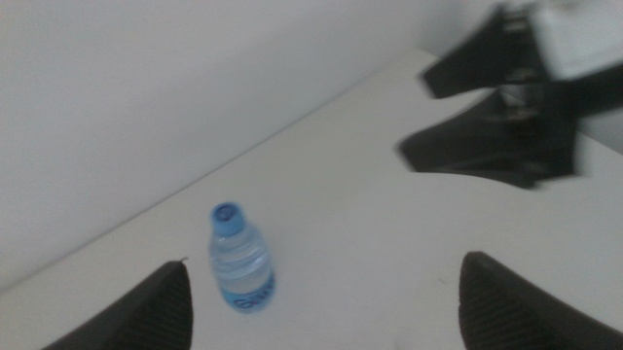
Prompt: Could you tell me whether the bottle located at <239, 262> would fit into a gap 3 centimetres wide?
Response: No.

